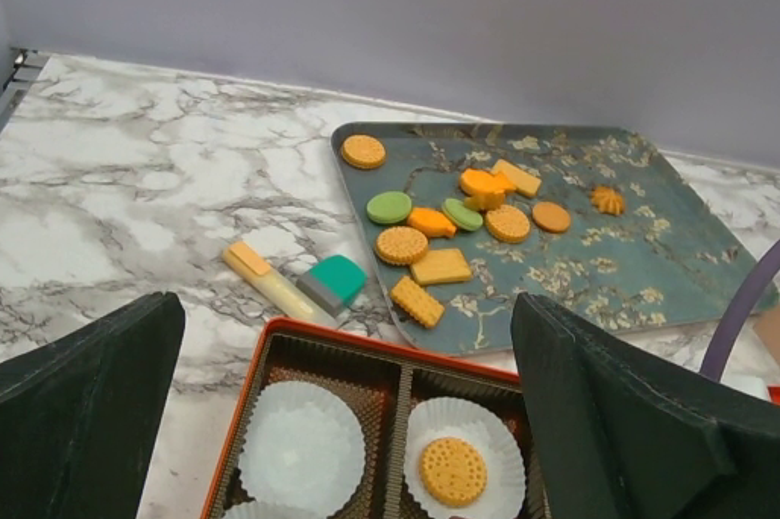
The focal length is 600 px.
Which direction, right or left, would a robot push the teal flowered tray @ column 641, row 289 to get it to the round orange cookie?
left
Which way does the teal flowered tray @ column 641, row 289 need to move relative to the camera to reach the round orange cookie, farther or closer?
closer
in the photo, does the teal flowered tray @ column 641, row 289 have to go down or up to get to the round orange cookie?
down
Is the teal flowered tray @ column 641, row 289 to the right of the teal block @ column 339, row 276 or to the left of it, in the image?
right
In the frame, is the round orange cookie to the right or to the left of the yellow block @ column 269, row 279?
right
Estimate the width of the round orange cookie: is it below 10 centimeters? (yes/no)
yes
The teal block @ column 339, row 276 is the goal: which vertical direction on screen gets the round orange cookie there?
up
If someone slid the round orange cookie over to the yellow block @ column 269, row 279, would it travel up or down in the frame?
up
